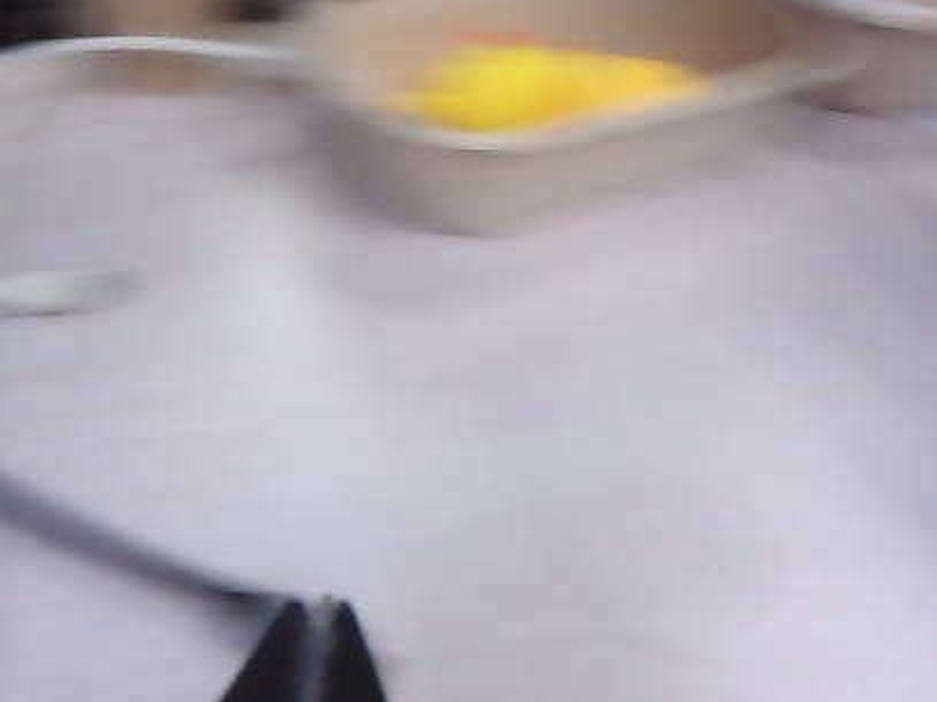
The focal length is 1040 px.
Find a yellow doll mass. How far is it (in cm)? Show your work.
Position in the image: (530, 84)
Edge pixels: (397, 89), (703, 89)
Size in pixels = 703 - 397 = 306 px
Physical size ≈ 11.3 cm
Distance from the camera = focal length × physical size / size in pixels = 1040 × 11.3 / 306 = 38.4 cm
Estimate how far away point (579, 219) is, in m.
0.36
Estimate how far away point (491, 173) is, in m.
0.32
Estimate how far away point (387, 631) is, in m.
0.23
